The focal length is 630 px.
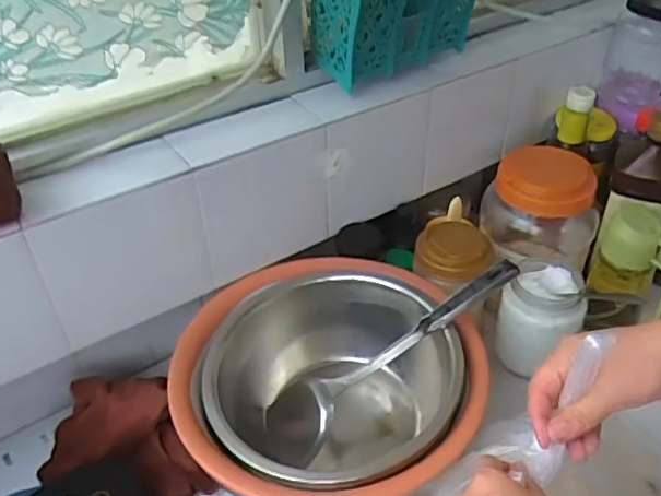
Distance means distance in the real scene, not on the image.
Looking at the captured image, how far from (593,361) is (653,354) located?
0.130ft

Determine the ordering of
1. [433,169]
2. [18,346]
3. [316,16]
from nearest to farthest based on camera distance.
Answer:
[18,346]
[316,16]
[433,169]

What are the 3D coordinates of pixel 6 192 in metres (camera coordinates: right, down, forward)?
(-0.250, -0.043, 0.502)

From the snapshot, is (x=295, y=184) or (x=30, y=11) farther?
(x=295, y=184)

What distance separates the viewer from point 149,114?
62.6cm

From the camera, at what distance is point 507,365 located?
0.72 metres

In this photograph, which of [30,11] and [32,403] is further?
[32,403]

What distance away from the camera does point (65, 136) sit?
1.929 ft

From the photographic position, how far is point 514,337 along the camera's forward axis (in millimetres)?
694

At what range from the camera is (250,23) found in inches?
26.25

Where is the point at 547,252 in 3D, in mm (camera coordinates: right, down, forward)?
(314, 7, 889)

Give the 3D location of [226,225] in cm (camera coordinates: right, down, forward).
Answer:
(-10.7, -2.3, 66.1)

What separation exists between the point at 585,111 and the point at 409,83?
235 millimetres

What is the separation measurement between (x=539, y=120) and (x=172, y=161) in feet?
1.78

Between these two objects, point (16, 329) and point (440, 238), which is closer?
point (16, 329)

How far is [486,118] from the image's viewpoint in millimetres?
790

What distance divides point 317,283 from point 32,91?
0.32m

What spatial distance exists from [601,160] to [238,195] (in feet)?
1.76

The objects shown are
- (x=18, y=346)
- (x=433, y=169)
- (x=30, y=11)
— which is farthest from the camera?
(x=433, y=169)

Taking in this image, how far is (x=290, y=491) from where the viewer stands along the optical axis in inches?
19.76

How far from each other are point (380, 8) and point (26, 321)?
0.45 meters

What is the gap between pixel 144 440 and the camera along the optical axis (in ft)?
2.13

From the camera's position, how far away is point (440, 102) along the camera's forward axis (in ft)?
2.36
